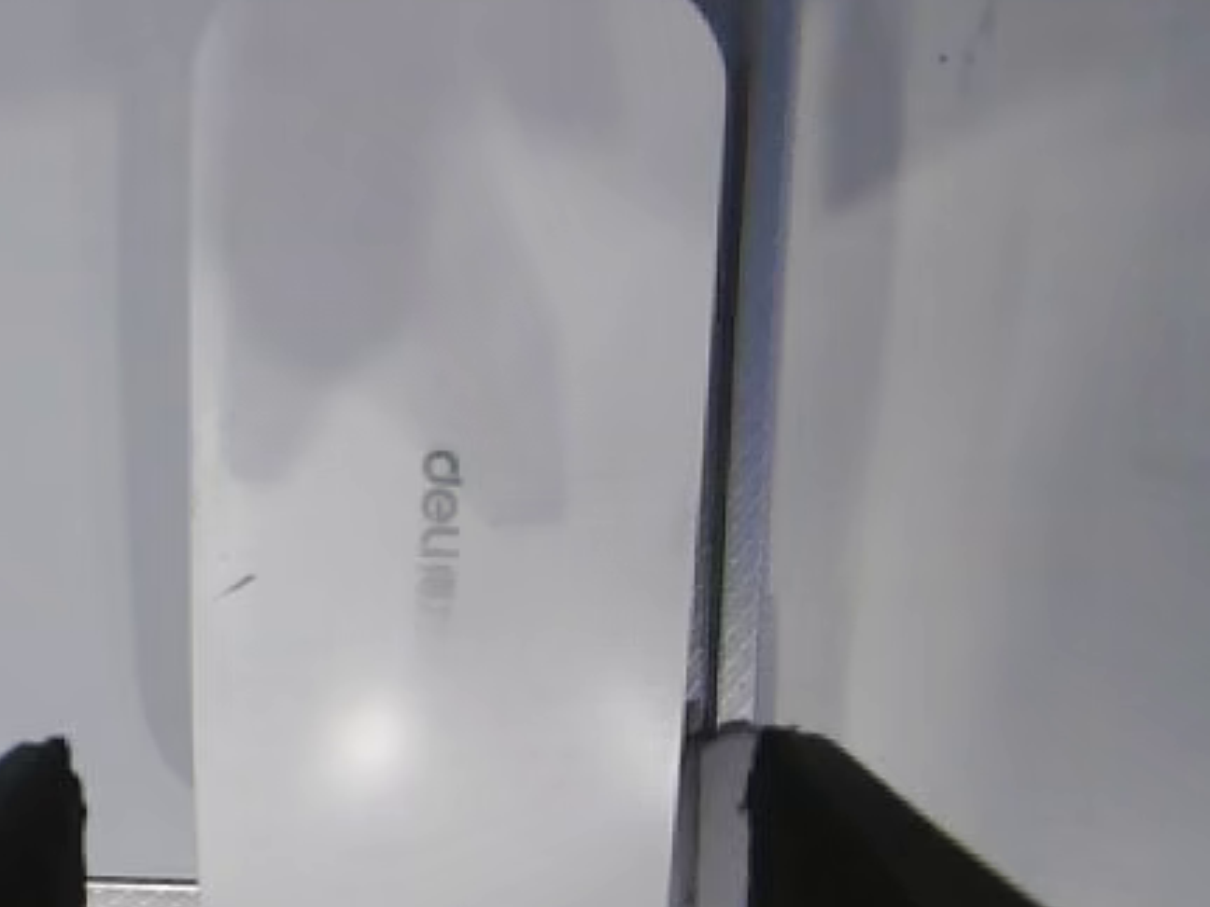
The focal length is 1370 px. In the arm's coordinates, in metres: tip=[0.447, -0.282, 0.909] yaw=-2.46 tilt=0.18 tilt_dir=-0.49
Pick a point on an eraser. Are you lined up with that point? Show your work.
Eraser: at (443, 474)
Spot straight below the gripper: (427, 643)
Offset right in the image: about 0.002 m
Offset up in the image: about 0.020 m
Image right, in the arm's axes = (cos(yaw), sin(yaw)) = (cos(-2.46), sin(-2.46)) = (-0.777, -0.630)
Image up, in the arm's axes = (-sin(yaw), cos(yaw)) = (0.630, -0.777)
Move = offset right * image right + offset up * image up = 0.002 * (-0.777, -0.630) + 0.020 * (0.630, -0.777) = (0.011, -0.017) m
Goal = tip + move = (0.447, -0.282) + (0.011, -0.017) = (0.458, -0.299) m
Length of the move = sqrt(0.011^2 + (-0.017)^2) = 0.02025 m
Lined up (within 0.02 m)? 0.02025 >= 0.02, so no
